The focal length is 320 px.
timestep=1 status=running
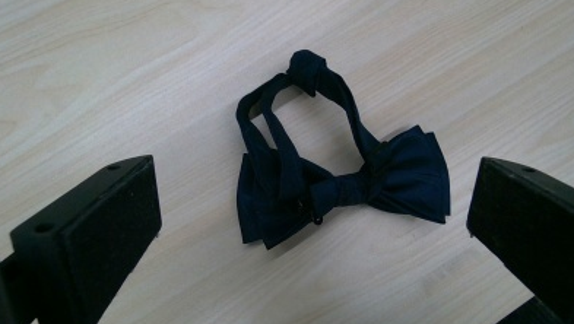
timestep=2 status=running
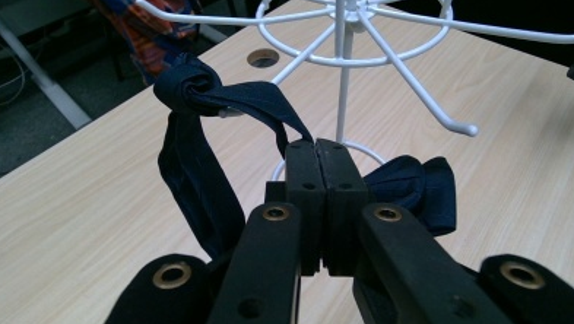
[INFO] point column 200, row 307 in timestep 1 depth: 0.167 m
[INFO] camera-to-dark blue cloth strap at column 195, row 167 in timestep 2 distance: 0.116 m
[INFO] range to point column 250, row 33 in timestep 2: 0.531 m
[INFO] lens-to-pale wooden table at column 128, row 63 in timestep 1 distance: 0.185 m
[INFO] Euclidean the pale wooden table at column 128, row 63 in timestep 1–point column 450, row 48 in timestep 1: 0.192 m
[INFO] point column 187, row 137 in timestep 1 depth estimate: 0.180 m
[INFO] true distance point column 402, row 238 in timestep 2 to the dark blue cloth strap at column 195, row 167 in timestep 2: 0.078 m
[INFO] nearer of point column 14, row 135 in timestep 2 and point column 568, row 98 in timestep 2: point column 568, row 98 in timestep 2
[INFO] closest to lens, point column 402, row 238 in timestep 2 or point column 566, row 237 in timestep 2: point column 402, row 238 in timestep 2
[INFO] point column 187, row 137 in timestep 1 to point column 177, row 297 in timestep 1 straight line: 0.086 m
